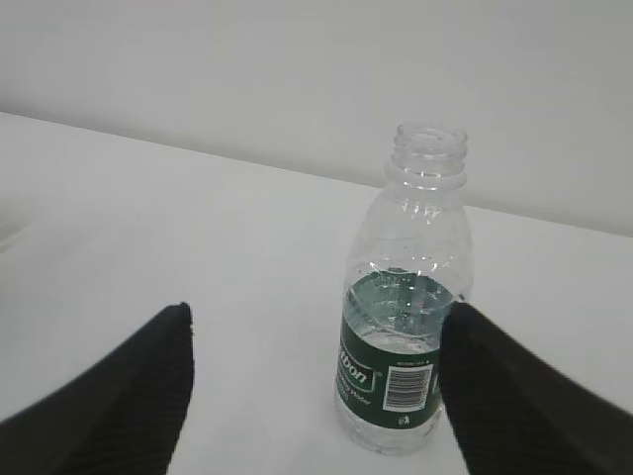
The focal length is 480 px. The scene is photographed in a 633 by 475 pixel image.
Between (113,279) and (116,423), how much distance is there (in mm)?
321

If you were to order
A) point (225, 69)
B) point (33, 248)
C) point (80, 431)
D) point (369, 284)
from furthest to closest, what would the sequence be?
point (225, 69) → point (33, 248) → point (369, 284) → point (80, 431)

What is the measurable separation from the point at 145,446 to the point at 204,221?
36.9 cm

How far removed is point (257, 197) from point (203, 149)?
142mm

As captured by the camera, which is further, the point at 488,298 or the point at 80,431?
the point at 488,298

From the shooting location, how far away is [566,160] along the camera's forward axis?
1.484ft

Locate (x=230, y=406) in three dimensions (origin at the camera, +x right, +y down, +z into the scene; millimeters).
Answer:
(-50, 107, 280)

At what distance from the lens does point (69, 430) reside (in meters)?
0.068

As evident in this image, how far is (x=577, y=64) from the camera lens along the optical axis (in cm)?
40.7

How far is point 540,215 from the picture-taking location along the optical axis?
48.9cm

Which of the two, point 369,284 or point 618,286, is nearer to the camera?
point 369,284

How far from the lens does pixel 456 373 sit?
0.348 feet

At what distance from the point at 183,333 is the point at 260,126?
0.456m

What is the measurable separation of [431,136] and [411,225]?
37mm

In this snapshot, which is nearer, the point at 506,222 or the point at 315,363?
the point at 315,363

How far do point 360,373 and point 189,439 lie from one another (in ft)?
0.337

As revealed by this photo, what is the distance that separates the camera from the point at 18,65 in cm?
61.4

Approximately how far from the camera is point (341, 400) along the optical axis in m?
0.261

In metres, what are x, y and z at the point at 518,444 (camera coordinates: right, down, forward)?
(0.033, 0.037, 0.080)

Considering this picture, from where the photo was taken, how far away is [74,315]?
1.110ft

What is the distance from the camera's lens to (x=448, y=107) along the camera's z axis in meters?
0.463

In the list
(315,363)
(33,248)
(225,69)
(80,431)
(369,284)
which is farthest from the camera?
(225,69)

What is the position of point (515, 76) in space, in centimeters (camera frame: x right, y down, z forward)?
(17.2, -12.5, 42.8)
